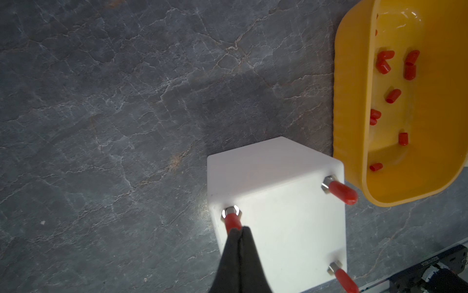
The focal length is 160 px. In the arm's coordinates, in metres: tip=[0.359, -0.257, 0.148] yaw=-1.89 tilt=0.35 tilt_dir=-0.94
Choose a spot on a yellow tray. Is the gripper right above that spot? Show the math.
Yellow tray: pixel (426, 26)
Where the gripper would land: (231, 222)
Offset right in the image ≈ 0.289 m
Offset up in the image ≈ 0.172 m
Image right, in the arm's axes = (cos(yaw), sin(yaw)) = (cos(-1.89), sin(-1.89)) = (-0.314, -0.949)
Image up, in the arm's axes = (-sin(yaw), cos(yaw)) = (0.949, -0.314)
Move = offset right × image right + offset up × image up = 0.289 × (-0.314, -0.949) + 0.172 × (0.949, -0.314) = (0.072, -0.328) m
Target = tip + move = (0.359, -0.257) + (0.072, -0.328) = (0.431, -0.585) m
Distance to move = √(0.072² + (-0.328)²) = 0.336 m
Lined up (within 0.02 m)? 0.336 ≥ 0.02, so no
